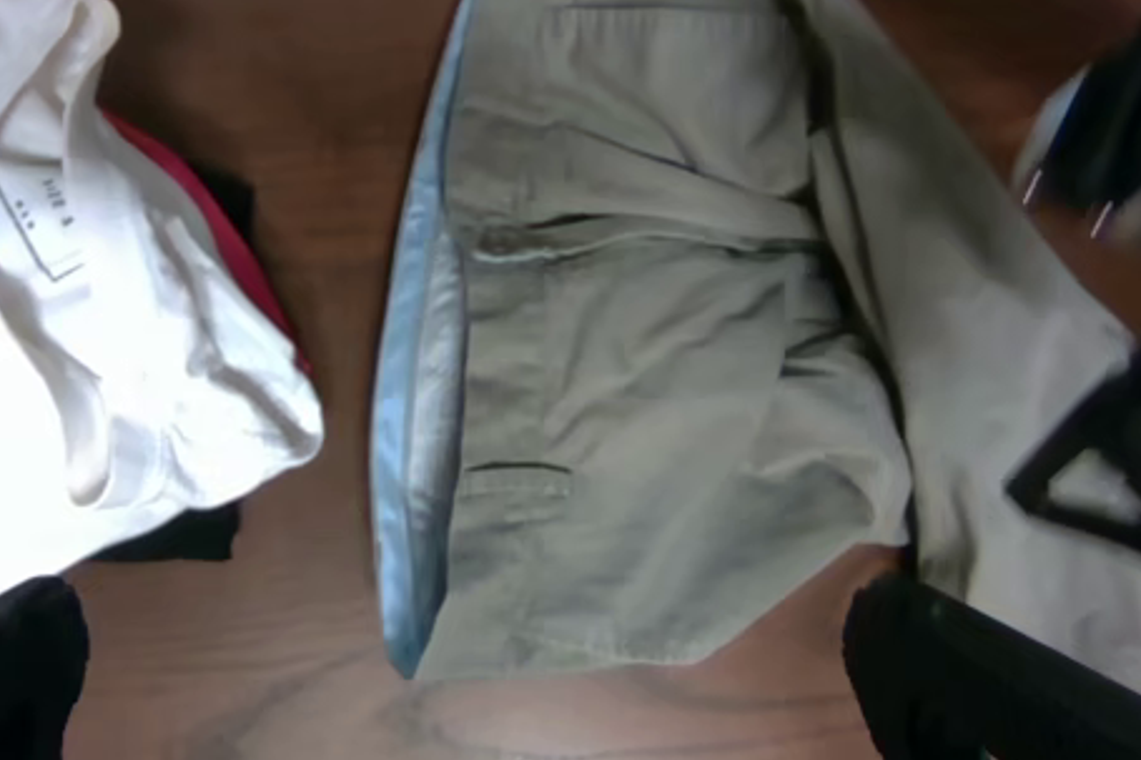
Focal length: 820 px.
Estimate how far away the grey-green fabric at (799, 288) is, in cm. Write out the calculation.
True span ≈ 31.2 cm
Edges: (464, 274), (1093, 301)
Apparent span = √((1093 - 464)² + (301 - 274)²) = 630 px
Distance = focal length × true span / apparent span = 820 × 31.2 / 630 = 40.6 cm
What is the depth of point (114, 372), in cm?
28.8
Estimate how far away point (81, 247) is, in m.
0.272
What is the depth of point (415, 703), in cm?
38.6
